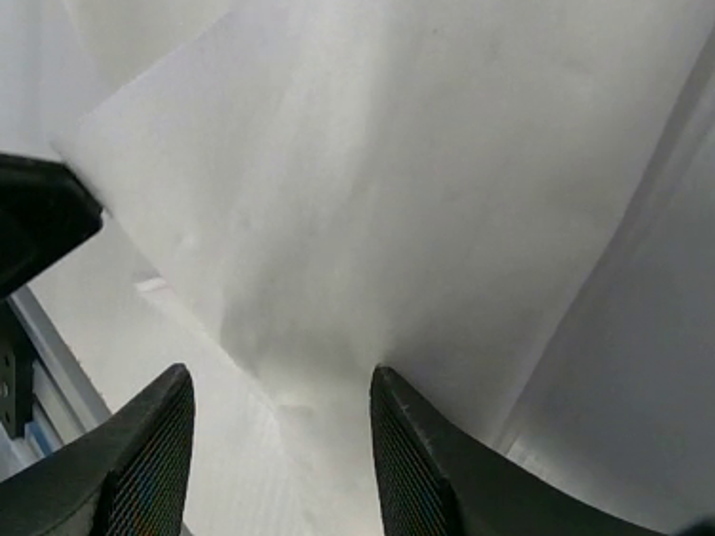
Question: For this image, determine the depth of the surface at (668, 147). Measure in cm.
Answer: ~10.8 centimeters

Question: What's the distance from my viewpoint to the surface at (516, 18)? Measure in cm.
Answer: ~11.6 centimeters

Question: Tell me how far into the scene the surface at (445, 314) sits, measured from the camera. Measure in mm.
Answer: ~138 millimeters

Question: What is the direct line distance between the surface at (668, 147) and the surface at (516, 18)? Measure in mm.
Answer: ~30 millimeters

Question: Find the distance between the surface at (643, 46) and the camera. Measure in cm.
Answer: ~10.6 centimeters

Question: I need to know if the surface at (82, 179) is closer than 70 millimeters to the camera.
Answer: no

